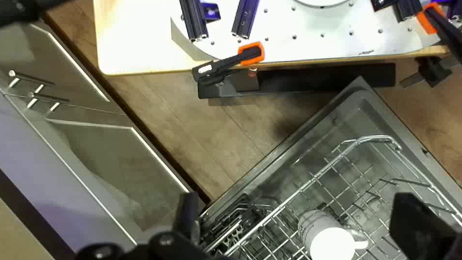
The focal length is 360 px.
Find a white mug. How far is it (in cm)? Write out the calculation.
Pixel: (332, 247)
Edges: (311, 259), (340, 224)
Apparent size = sqrt((340 - 311)**2 + (259 - 224)**2) = 45 px
Physical size ~ 8.2 cm
Depth = focal length * physical size / apparent size = 360 * 8.2 / 45 = 65.6 cm
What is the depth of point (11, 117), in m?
0.627
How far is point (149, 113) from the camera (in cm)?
147.1
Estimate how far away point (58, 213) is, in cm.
53.6
